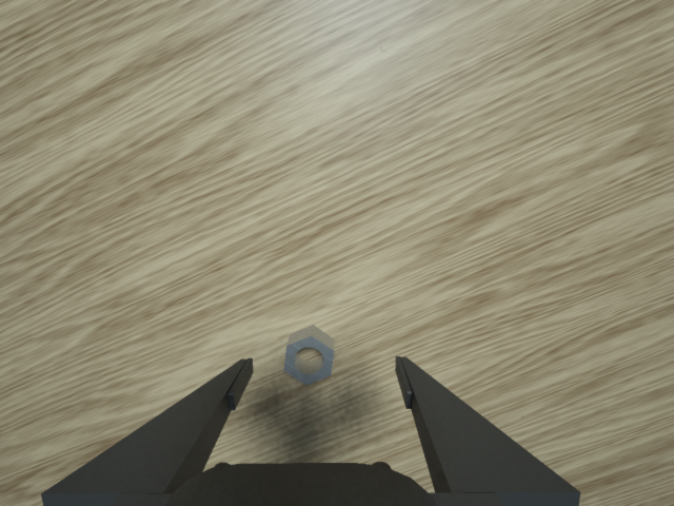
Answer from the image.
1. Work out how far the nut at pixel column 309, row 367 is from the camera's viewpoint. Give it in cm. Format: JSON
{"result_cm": 27.9}
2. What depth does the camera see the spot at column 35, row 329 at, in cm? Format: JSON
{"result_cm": 28.1}
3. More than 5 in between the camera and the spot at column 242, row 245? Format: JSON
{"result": true}
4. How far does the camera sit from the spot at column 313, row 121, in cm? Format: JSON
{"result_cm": 24.6}
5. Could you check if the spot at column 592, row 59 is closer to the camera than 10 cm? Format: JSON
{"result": false}
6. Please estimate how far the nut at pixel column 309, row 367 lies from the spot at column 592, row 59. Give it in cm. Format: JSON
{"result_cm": 31.7}
